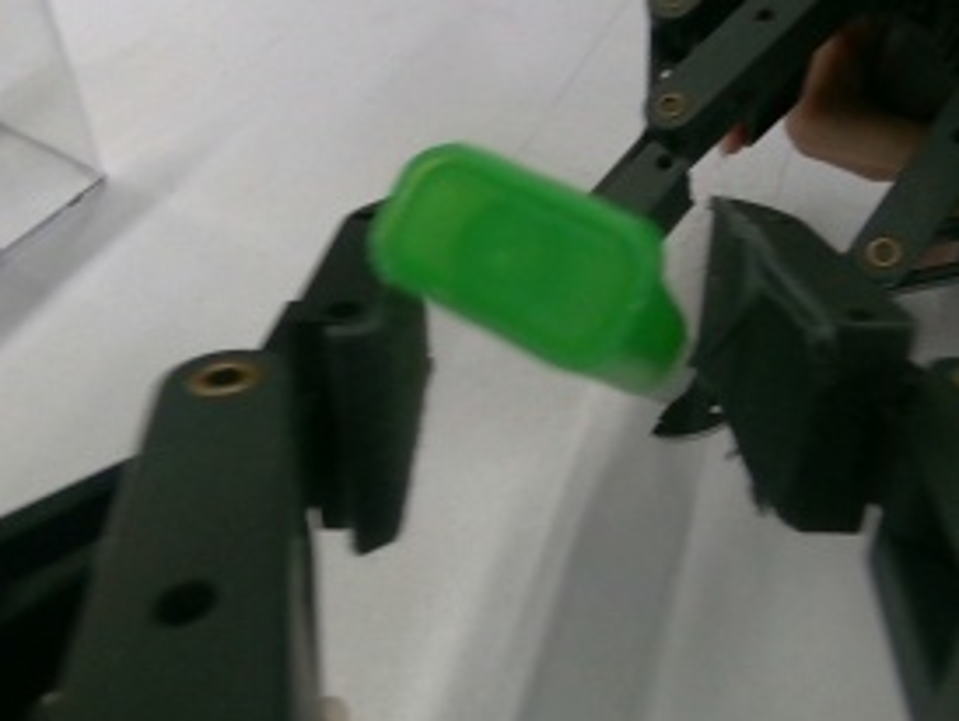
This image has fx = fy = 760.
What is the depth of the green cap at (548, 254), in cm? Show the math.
True size ≈ 1.7 cm
Opposite edges: (507, 340), (579, 192)
Size in the image = √((579 − 507)² + (340 − 192)²) = 165 px
Distance from the camera = focal length × true size / size in the image = 760 × 1.7 / 165 = 7.8 cm
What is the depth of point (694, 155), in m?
0.152
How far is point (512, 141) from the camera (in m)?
0.280
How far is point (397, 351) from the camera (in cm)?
8.2
